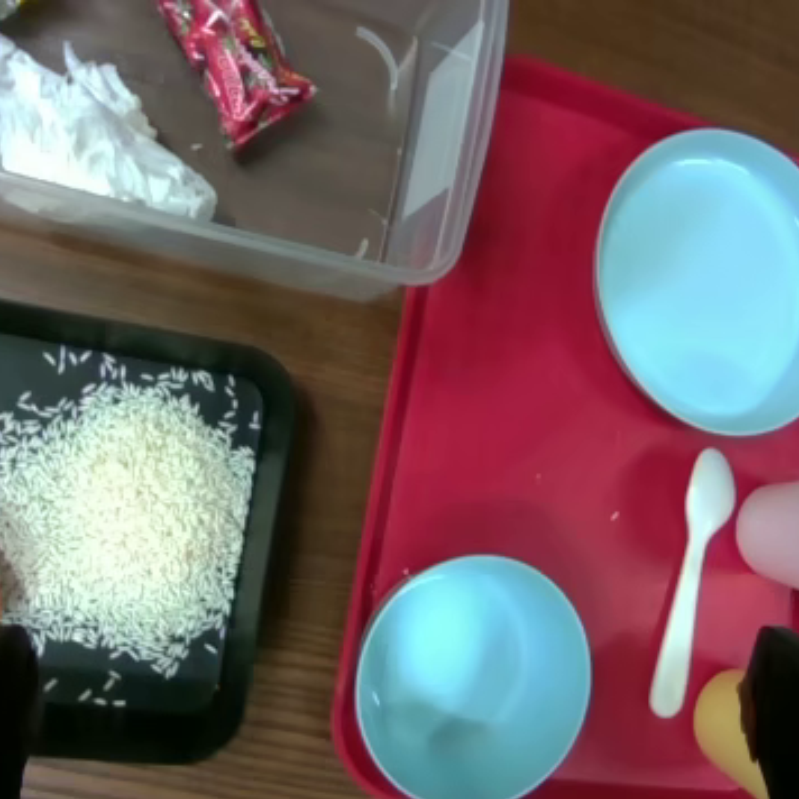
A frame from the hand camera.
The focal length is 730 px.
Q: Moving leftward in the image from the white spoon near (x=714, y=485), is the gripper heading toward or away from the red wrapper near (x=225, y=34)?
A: toward
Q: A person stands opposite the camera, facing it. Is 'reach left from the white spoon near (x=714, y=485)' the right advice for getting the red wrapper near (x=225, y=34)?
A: no
